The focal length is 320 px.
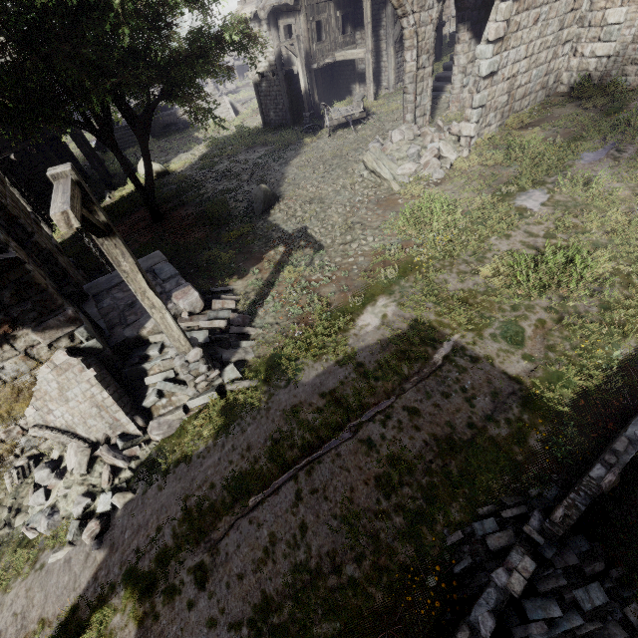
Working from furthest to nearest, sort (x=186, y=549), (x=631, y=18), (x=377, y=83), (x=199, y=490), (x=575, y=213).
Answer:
1. (x=377, y=83)
2. (x=631, y=18)
3. (x=575, y=213)
4. (x=199, y=490)
5. (x=186, y=549)

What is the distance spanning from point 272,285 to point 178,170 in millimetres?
15567

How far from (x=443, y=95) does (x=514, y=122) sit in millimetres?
6719

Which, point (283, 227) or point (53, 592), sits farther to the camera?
point (283, 227)

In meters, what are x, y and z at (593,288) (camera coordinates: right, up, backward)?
(5.50, 0.61, -6.39)

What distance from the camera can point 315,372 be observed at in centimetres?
671

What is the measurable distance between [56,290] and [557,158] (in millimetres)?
13605

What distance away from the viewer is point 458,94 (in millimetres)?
14055

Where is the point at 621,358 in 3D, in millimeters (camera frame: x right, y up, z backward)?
(5179, -674, -5461)

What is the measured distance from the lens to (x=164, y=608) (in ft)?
15.1

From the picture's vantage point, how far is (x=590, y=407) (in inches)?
202

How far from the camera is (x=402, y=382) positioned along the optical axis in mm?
6117

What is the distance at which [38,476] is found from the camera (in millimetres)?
6340

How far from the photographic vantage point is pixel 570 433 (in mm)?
4918

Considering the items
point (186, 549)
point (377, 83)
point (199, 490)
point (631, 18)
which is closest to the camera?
point (186, 549)

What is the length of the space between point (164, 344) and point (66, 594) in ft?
15.0

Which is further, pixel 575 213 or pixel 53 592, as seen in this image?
pixel 575 213

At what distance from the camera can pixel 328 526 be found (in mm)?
4785

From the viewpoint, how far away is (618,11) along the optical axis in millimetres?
10414

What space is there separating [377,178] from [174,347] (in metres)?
9.35

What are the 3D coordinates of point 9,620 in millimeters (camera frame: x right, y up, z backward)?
(-4761, -4638, -4906)

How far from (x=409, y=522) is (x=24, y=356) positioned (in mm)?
7304

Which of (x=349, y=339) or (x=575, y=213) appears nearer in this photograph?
(x=349, y=339)
